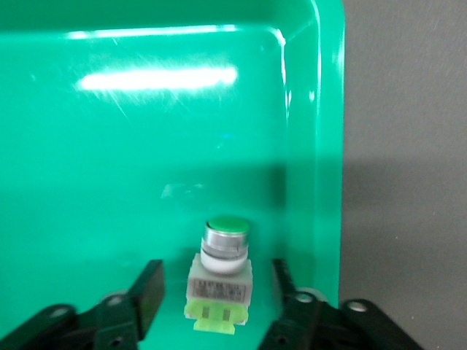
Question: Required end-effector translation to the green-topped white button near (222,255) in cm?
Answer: Right: 0.3cm; up: 1.9cm; back: 0.4cm

